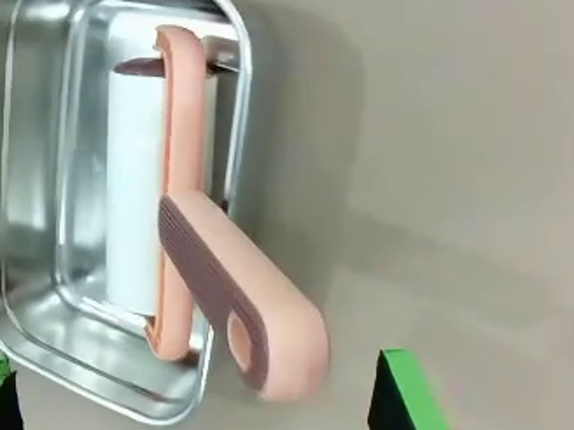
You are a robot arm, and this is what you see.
**Question:** Need depth of the point at (58, 249) from the camera. (in cm) No need to be exact. Format: JSON
**Answer:** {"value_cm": 32}

**Question:** Is the point at (567, 222) farther from the camera than the point at (79, 291)? Format: JSON
**Answer:** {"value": false}

**Question:** Where along the depth axis is the point at (93, 240), counting from the camera in cm? No need to be exact. Format: JSON
**Answer:** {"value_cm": 32}

**Question:** In this picture, how far from the camera is the point at (48, 177) in cm? No need to be exact. Format: JSON
**Answer:** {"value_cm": 31}

**Question:** How far is the point at (310, 338) from me, looking through this camera in cm? No need to be exact. Format: JSON
**Answer:** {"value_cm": 14}

